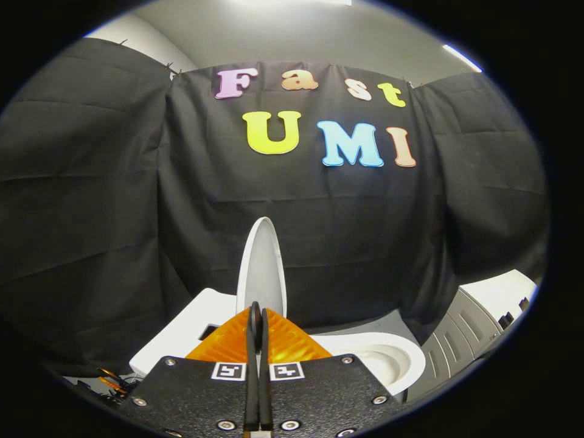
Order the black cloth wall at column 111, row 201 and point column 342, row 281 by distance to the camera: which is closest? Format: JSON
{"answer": "black cloth wall at column 111, row 201"}
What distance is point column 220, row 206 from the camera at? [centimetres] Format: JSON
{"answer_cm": 98.4}
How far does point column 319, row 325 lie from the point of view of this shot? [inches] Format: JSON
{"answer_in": 42.8}
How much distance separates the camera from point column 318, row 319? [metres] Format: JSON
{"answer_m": 1.080}
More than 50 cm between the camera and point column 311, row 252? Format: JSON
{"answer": true}
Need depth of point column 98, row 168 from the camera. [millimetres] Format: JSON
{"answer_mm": 537}
